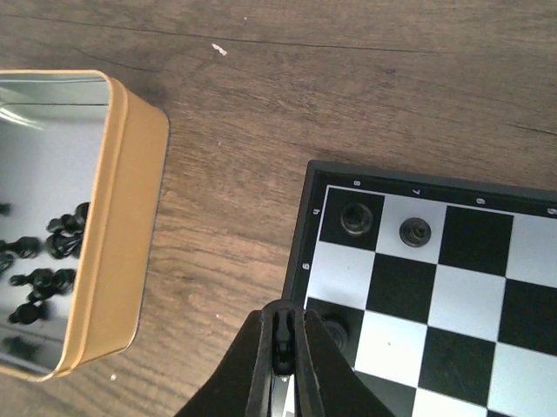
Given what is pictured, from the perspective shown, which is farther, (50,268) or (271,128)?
(50,268)

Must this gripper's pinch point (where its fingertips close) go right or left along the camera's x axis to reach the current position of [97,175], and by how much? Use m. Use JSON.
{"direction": "left", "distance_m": 0.102}

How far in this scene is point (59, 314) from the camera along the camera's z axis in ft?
0.824

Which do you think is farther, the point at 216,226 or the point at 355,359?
the point at 216,226

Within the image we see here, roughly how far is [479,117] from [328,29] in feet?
0.367

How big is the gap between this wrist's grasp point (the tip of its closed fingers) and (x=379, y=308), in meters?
0.101

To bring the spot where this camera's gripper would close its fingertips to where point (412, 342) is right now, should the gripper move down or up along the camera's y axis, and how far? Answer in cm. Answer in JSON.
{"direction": "down", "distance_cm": 3.5}

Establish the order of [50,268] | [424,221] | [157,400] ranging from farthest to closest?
[50,268], [157,400], [424,221]

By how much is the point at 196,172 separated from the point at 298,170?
0.240 feet

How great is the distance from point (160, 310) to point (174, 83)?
0.166 meters

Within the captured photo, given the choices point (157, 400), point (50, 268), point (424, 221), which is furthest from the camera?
point (50, 268)

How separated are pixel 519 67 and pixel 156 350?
286mm

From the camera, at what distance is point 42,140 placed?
28.1cm

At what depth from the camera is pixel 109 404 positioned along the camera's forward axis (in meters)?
0.234

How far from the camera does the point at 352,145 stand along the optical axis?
212 mm

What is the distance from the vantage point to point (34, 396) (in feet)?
0.824

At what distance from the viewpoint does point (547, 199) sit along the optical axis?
0.165 m

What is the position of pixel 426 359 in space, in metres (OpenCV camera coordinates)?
(0.076, 0.076, 0.170)

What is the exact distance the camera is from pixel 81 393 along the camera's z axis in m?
0.241

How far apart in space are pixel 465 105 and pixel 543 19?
6.3 cm

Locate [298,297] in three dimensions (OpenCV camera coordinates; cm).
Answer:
(1.2, 5.0, 19.2)

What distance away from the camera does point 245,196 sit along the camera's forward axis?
8.92 inches

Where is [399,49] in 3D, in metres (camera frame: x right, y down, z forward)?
(0.077, -0.100, 0.212)

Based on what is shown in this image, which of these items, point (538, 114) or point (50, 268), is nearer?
point (538, 114)

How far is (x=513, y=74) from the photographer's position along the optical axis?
7.56 inches

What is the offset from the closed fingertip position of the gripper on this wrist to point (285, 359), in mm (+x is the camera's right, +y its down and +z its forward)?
(1, 5, -7)

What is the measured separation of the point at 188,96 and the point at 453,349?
23.1 cm
